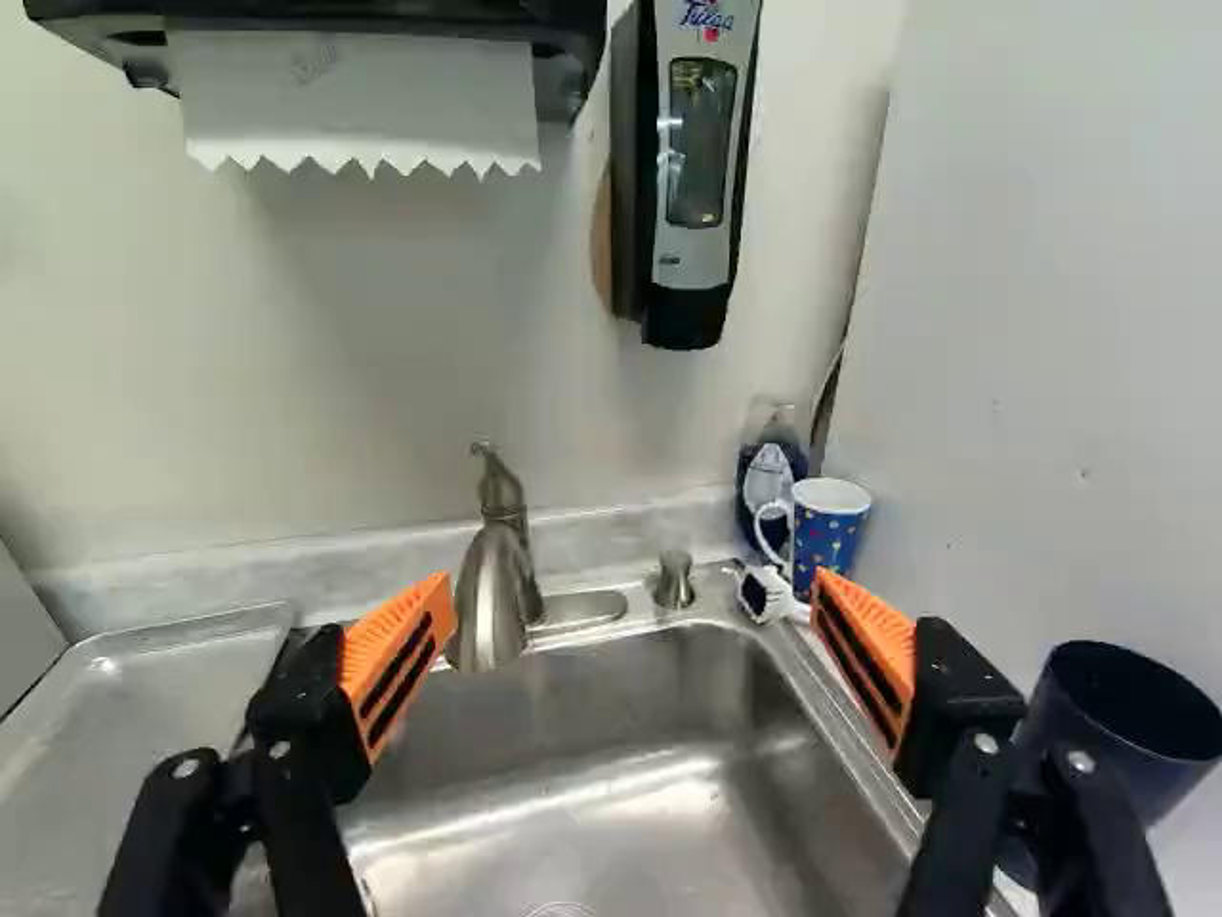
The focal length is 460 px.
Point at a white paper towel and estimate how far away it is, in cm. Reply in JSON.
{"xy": [287, 100], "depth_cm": 24.7}
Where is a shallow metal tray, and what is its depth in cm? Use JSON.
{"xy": [128, 698], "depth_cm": 44.8}
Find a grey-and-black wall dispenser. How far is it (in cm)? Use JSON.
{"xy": [684, 56], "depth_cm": 36.0}
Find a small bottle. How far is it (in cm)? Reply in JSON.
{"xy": [774, 459], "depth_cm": 56.9}
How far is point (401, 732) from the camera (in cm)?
49.3
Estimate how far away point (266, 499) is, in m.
0.520
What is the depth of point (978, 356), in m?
0.386
